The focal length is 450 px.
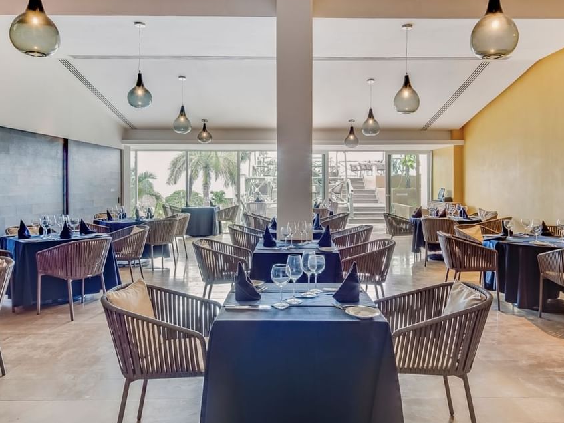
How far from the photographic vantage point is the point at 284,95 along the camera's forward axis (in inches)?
203

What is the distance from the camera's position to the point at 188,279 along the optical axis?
6549 millimetres

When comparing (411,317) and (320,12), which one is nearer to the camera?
(411,317)

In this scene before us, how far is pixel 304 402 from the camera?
201 cm

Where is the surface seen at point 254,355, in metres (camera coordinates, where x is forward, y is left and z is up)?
(2.01, 0.12, -0.64)

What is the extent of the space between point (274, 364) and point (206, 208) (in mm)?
8593

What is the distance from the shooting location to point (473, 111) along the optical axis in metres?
10.3

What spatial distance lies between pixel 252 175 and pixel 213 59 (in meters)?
6.03

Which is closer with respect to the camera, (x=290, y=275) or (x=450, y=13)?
(x=290, y=275)

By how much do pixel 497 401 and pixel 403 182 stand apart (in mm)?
11431

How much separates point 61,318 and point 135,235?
1449 millimetres

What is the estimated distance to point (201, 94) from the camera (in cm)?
955

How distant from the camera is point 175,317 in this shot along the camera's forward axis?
271cm

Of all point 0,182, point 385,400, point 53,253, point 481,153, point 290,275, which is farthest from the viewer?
point 481,153

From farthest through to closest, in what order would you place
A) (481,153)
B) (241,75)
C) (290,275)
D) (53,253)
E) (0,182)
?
(481,153)
(241,75)
(0,182)
(53,253)
(290,275)

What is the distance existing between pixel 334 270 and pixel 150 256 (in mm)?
4070

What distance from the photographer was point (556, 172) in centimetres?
736

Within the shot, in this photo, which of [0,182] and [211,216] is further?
[211,216]

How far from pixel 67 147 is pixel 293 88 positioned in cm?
570

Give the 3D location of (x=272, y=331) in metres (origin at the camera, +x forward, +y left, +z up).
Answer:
(2.02, 0.04, -0.53)

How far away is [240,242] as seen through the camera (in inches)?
241

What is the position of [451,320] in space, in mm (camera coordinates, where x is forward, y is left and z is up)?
(2242, -845, -542)

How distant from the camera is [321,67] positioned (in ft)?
26.8
